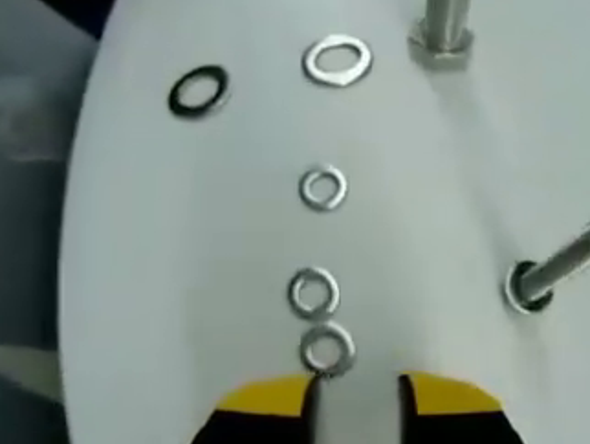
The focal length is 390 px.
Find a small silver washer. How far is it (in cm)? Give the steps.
Position in the image: (343, 77)
Edge pixels: (303, 61), (371, 61)
Size in the image = 371 - 303 = 68 px
Actual size ≈ 3.4 cm
Depth = focal length × actual size / size in the image = 390 × 3.4 / 68 = 19.5 cm
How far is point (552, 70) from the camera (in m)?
0.177
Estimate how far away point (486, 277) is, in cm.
13.5
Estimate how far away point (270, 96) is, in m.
0.181
